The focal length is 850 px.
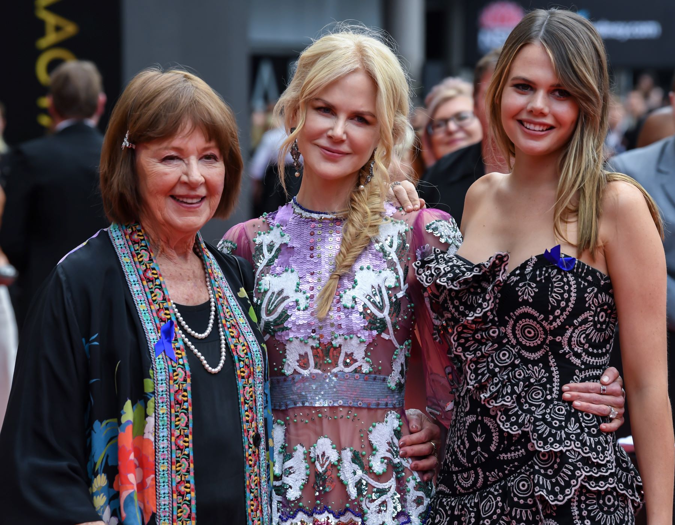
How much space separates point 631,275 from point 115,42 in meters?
5.27

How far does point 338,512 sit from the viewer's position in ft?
8.08

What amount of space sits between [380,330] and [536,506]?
67cm

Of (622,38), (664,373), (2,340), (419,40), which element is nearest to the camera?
(664,373)

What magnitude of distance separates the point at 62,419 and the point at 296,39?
41.3 ft

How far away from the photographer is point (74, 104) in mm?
5379

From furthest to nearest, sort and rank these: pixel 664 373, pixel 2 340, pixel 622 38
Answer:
pixel 622 38, pixel 2 340, pixel 664 373

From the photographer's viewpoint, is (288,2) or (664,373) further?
(288,2)

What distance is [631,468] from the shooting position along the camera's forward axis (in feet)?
7.43

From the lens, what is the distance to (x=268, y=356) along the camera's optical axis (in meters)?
2.60

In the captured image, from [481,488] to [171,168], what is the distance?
3.92ft

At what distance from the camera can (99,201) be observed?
503 centimetres

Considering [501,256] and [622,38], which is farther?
[622,38]

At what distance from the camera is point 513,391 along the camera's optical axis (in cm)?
226

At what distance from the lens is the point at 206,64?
6672mm

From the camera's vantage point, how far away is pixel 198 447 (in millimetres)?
2189

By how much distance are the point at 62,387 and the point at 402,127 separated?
1.32 meters

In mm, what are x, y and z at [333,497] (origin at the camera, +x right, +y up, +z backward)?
(-11, -685, -2473)

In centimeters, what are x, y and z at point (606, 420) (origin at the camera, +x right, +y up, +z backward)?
(72, -42, -227)

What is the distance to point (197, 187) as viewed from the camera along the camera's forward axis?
2303 mm

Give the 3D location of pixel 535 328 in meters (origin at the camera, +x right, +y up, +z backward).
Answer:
(0.53, -0.17, -2.26)

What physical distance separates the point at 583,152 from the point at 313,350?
0.96 meters

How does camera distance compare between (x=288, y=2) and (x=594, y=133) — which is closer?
(x=594, y=133)
